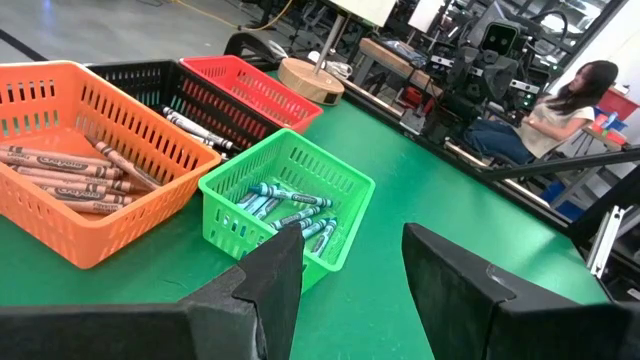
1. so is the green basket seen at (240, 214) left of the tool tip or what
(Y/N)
Y
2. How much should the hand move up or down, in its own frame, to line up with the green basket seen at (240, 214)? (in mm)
40 mm down
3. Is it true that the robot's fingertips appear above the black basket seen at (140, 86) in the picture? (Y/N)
N
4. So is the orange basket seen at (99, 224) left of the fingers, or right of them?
left
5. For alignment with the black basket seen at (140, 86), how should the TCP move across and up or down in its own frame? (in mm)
204 mm to the left, 35 mm up
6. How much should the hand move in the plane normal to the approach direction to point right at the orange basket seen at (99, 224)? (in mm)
129 mm to the left, 24 mm down
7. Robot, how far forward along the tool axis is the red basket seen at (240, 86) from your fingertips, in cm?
39.8 cm
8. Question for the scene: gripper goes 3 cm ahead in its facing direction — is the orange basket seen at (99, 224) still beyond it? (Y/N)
Y
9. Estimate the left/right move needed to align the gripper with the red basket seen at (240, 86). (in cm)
13.2 cm to the left
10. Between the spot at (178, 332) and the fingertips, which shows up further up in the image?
the fingertips
